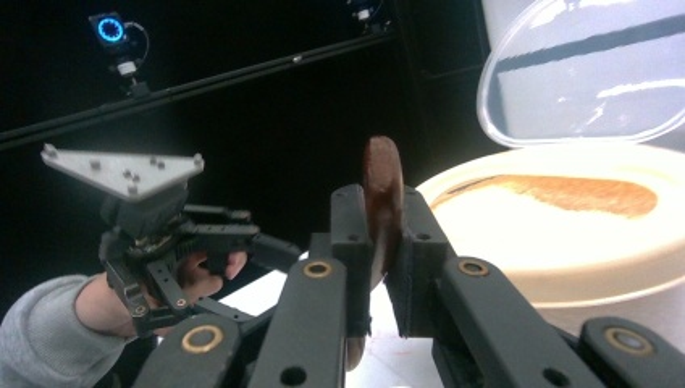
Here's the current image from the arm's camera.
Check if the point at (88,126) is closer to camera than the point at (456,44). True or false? true
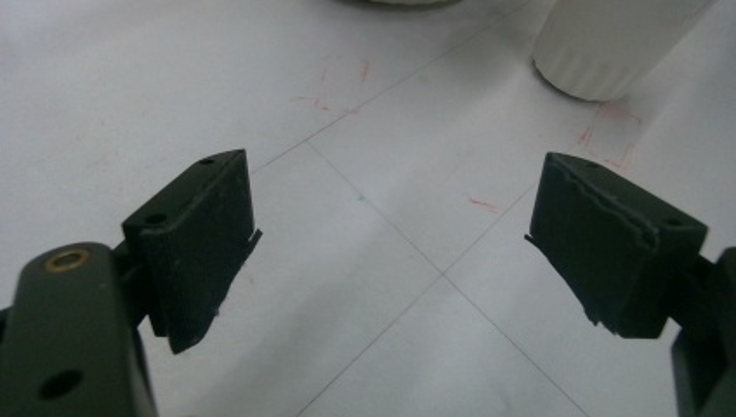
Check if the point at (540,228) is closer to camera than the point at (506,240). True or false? true
